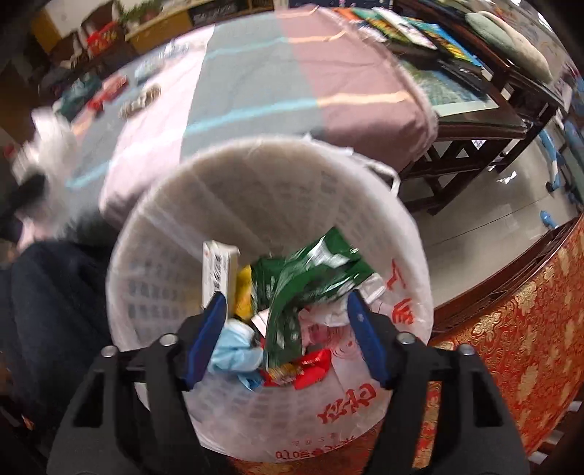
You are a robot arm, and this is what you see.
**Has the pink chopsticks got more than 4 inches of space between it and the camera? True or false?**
can't see any pink chopsticks

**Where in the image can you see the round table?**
not in view

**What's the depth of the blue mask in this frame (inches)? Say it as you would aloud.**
eight inches

